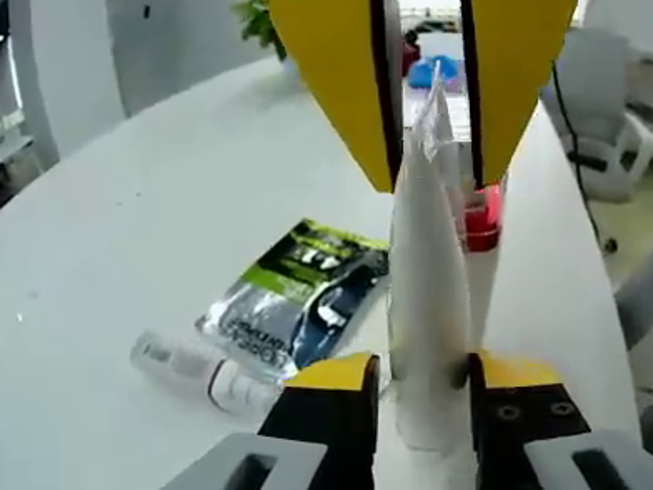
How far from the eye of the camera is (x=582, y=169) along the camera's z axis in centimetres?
102.2

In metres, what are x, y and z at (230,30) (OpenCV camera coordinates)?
(-0.775, -1.467, 2.135)

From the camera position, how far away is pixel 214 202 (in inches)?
16.87

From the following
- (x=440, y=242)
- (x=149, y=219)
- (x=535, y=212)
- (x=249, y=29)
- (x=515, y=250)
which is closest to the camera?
(x=440, y=242)

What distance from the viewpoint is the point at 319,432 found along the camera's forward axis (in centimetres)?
7.3

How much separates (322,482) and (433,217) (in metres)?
0.06

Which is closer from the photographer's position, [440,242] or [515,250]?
[440,242]

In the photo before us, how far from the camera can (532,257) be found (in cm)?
26.7

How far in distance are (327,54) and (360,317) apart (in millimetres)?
217

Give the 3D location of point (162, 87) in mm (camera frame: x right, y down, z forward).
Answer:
(-1470, -1239, 2559)

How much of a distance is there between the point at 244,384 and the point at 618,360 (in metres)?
0.24

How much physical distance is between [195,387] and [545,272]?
27.8cm

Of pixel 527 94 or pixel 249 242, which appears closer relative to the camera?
pixel 527 94

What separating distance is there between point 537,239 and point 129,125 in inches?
40.78

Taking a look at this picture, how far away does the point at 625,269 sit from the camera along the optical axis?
109.5 centimetres

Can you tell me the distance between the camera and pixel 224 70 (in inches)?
92.47

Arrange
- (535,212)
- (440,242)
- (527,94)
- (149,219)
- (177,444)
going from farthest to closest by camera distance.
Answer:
(149,219) > (535,212) > (177,444) > (440,242) > (527,94)

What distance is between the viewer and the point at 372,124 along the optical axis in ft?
0.22

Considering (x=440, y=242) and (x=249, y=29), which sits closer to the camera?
(x=440, y=242)

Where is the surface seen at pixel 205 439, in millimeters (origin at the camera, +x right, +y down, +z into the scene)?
(-86, 126, 197)

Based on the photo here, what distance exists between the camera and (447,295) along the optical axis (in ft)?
0.28

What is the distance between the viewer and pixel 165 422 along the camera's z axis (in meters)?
0.21

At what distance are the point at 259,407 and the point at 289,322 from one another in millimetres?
76
